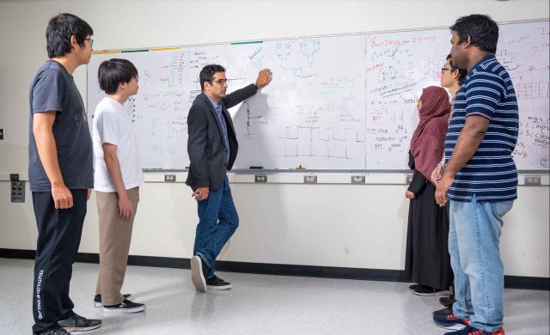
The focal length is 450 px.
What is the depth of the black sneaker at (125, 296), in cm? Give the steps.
Opposite edges: (93, 297), (130, 297)
True span across the line of sight ≈ 21.9 cm
Span in the image = 130 − 93 = 37 px
Depth = focal length × true span / span in the image = 450 × 21.9 / 37 = 266.4 cm
